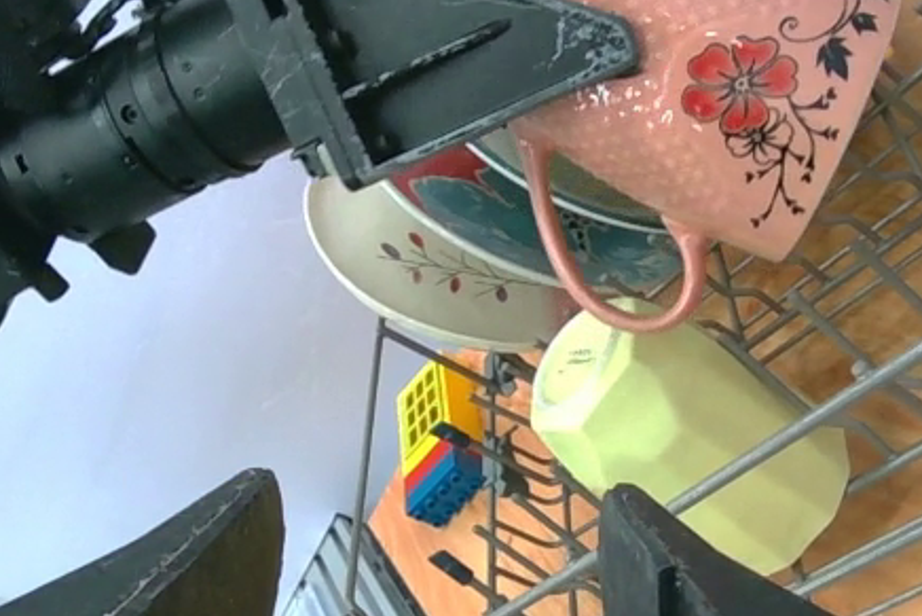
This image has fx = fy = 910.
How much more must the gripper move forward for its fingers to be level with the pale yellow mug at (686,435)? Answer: ~0.114m
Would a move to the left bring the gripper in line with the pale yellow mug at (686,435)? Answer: No
